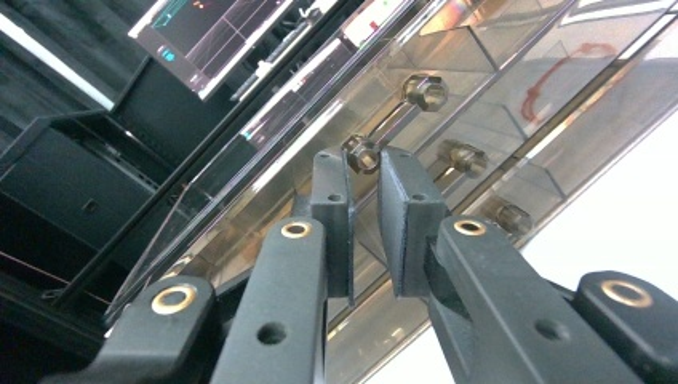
Prompt: How far from the camera would you say the small metal drawer knob at (362, 152) is? No need to be exact.
Response: 109 mm

Prompt: Depth check: which is nearer the camera, the point at (59, 359) or the point at (517, 93)?
Response: the point at (517, 93)

Prompt: Which is farther from the spot the photo was taken from, the point at (536, 95) or the point at (79, 186)?
Response: the point at (79, 186)

